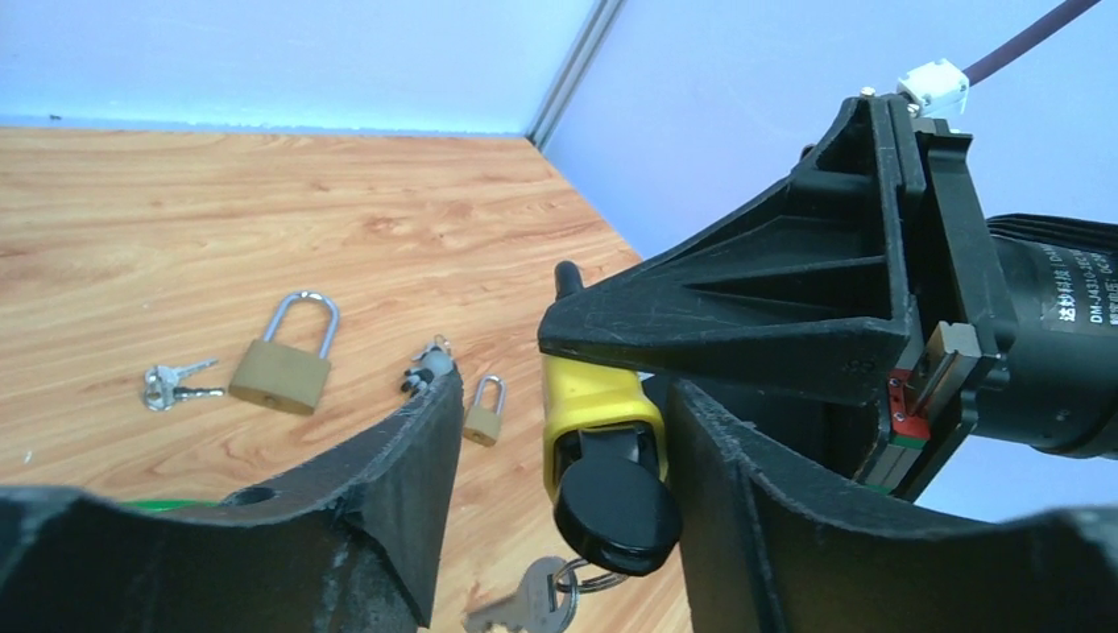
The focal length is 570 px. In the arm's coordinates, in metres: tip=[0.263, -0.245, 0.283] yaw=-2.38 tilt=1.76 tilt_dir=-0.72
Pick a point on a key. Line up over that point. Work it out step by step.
Key: at (615, 512)
Going straight down, the gripper lands at: (564, 388)
Offset right in the picture ≈ -0.002 m
Offset up in the picture ≈ -0.051 m
Picture right, in the arm's axes = (cos(yaw), sin(yaw)) = (cos(-2.38), sin(-2.38)) = (-0.724, -0.690)
Picture up, in the arm's axes = (-sin(yaw), cos(yaw)) = (0.690, -0.724)
Move = offset right × picture right + offset up × picture up = -0.002 × (-0.724, -0.690) + (-0.051) × (0.690, -0.724) = (-0.034, 0.038) m
Target = tip + move = (0.263, -0.245) + (-0.034, 0.038) = (0.229, -0.207) m
Length of the move = √((-0.034)² + 0.038²) = 0.051 m
Lined up before the move (within 0.02 m)? 0.051 ≥ 0.02, so no
